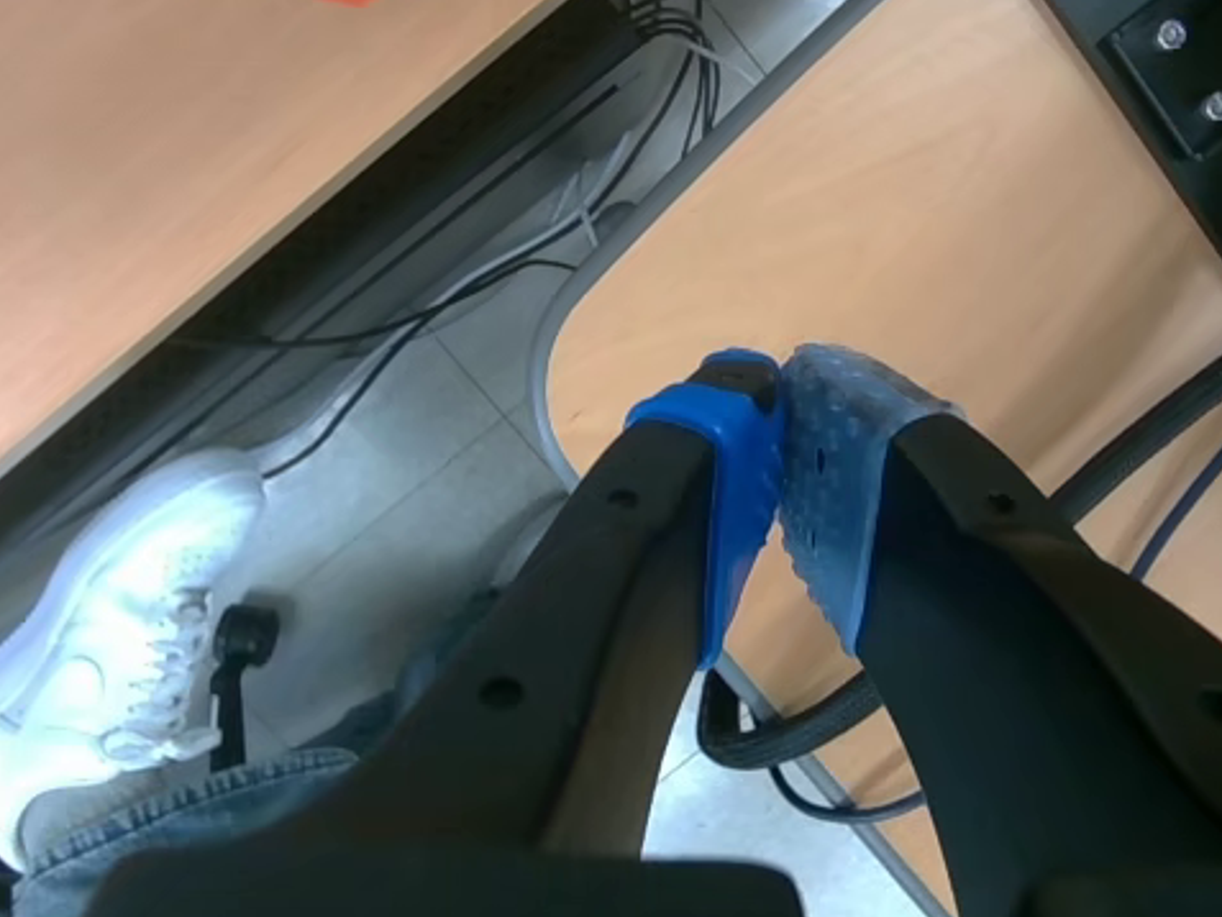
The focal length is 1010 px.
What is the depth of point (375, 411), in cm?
108.5
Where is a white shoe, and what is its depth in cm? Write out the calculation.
Pixel: (80, 700)
Edges: (45, 591), (216, 734)
Apparent size = √((216 - 45)² + (734 - 591)²) = 223 px
True size ≈ 13.1 cm
Distance = focal length × true size / apparent size = 1010 × 13.1 / 223 = 59.3 cm
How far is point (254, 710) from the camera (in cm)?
114.1
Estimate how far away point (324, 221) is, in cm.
50.0
